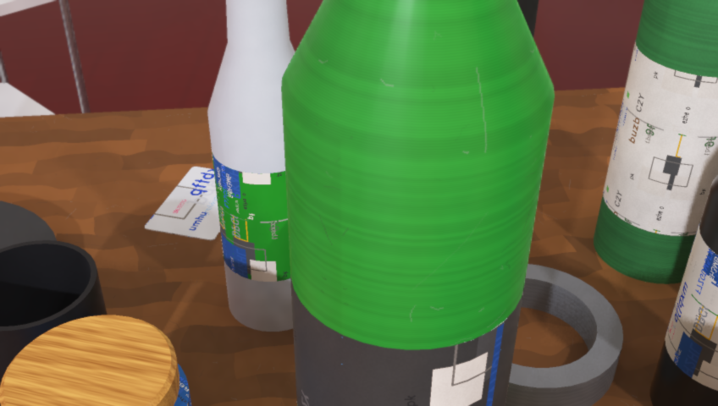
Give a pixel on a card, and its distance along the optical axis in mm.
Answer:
[190, 207], 610 mm

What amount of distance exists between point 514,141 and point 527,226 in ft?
0.139

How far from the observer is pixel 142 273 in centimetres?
54.8

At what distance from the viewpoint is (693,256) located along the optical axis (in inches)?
15.96

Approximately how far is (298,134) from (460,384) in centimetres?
10.8

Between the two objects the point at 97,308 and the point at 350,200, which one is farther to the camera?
the point at 97,308

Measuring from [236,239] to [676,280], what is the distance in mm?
289

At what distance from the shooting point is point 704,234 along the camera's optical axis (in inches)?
15.44

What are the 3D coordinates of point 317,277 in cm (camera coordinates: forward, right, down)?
(27.7, -1.4, 2.5)

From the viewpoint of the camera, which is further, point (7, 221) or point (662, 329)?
point (7, 221)

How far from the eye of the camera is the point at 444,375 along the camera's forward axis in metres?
0.285

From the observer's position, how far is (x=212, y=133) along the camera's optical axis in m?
0.443

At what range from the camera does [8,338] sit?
0.387 m

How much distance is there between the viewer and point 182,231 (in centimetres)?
58.6

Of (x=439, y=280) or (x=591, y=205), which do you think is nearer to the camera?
(x=439, y=280)

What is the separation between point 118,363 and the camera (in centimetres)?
33.1

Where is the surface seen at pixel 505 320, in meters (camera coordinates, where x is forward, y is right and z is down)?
(0.289, 0.051, 0.041)

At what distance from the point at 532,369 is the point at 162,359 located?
0.687 feet
